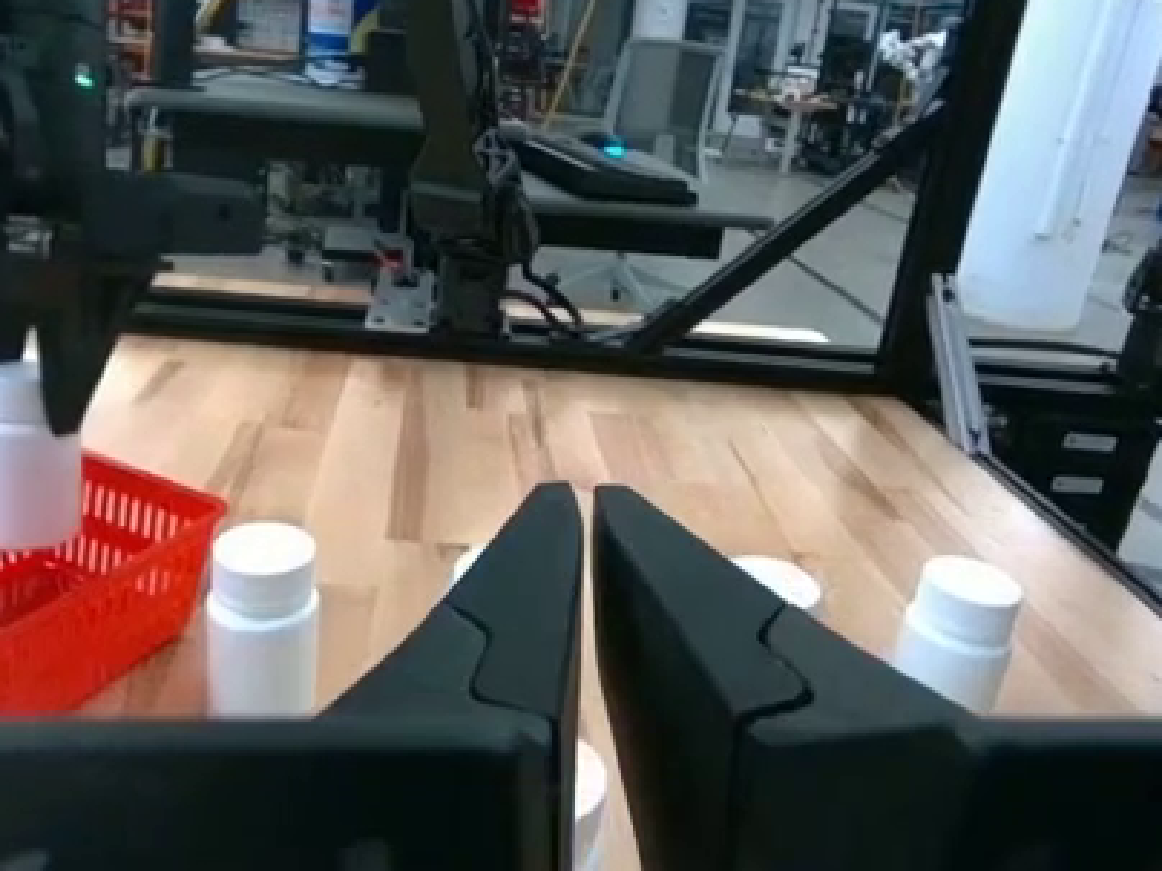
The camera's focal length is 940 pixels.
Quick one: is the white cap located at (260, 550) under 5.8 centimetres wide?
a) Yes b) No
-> a
